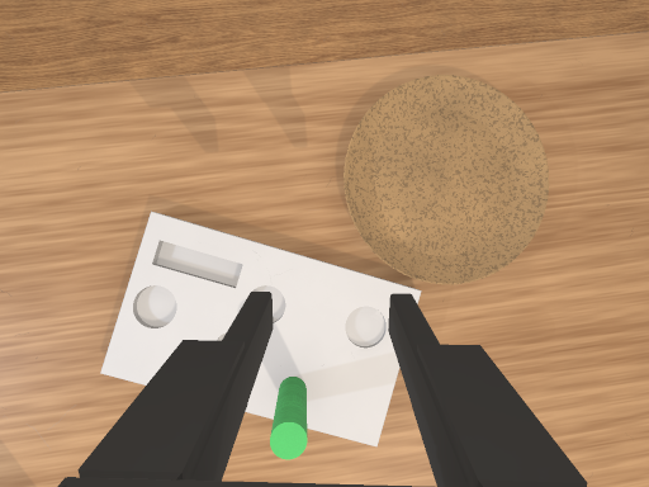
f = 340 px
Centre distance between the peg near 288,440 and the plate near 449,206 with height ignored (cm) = 20.7
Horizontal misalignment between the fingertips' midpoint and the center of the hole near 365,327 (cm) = 4.8
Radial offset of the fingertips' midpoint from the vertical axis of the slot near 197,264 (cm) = 9.5
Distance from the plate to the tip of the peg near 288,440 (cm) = 6.9
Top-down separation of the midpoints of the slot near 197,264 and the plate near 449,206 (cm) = 20.9
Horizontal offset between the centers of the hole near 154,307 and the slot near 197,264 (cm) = 4.5
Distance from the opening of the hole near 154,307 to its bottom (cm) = 0.6
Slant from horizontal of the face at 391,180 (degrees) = 0
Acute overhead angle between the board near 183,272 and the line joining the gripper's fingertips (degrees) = 16
